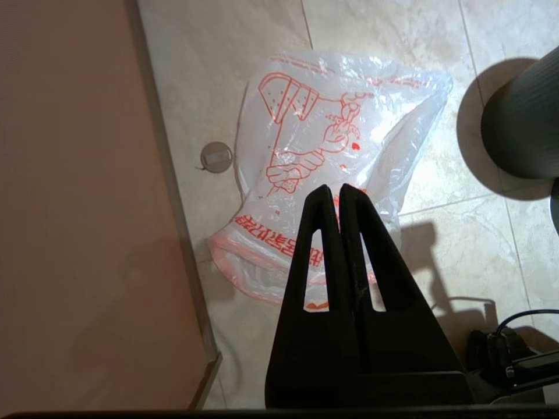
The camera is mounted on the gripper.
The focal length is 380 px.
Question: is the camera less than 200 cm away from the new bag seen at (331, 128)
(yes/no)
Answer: Yes.

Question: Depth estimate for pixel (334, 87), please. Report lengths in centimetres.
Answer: Roughly 66.1 cm from the viewpoint.

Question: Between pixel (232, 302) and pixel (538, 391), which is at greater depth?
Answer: Pixel (232, 302), by depth.

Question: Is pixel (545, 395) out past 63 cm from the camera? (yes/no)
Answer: No.

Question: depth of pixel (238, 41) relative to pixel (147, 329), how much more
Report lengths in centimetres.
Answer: Approximately 27.2 cm.

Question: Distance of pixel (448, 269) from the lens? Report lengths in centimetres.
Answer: I'd say 70.7 cm.

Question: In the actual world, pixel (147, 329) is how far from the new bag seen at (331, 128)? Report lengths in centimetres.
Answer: Looks like 42.1 cm.

